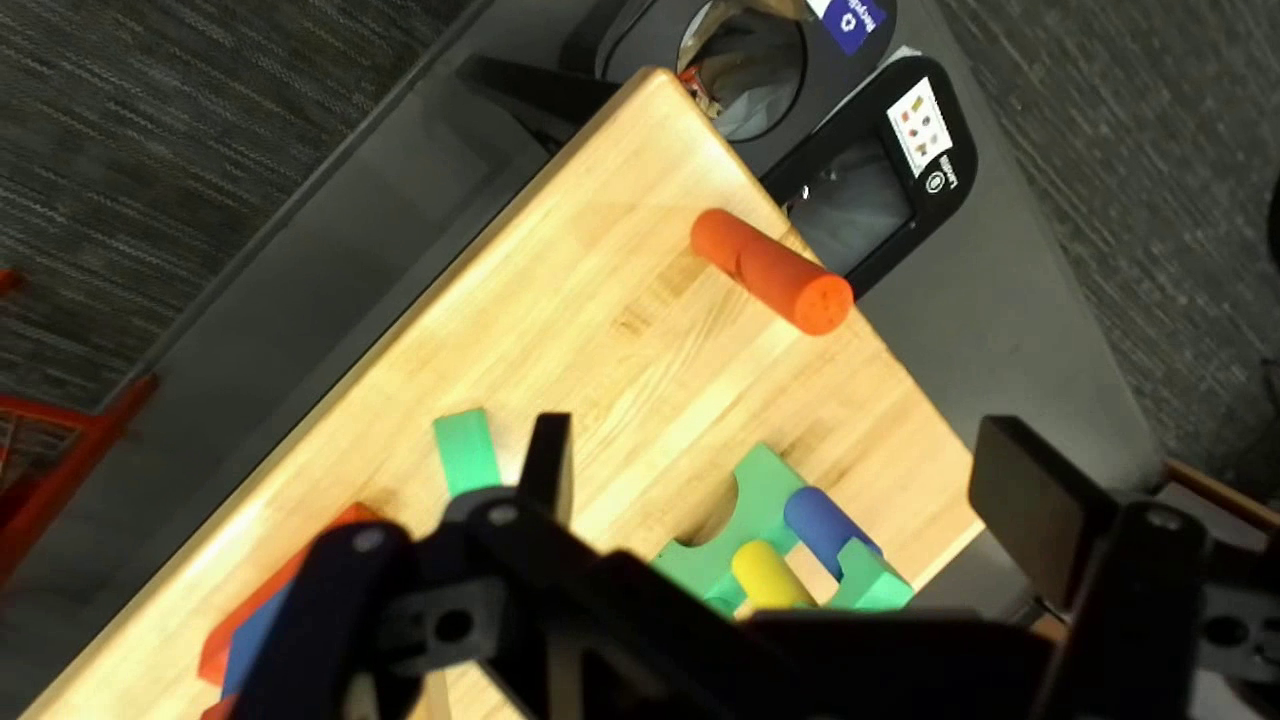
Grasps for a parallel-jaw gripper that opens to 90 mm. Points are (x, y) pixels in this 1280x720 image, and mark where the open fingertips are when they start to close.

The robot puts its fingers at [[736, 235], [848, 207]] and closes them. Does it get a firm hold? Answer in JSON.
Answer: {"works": false, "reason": "misses"}

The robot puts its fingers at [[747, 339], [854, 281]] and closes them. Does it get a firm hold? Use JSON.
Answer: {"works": true}

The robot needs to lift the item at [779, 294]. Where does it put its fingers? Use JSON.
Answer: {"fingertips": [[770, 331], [822, 247]]}

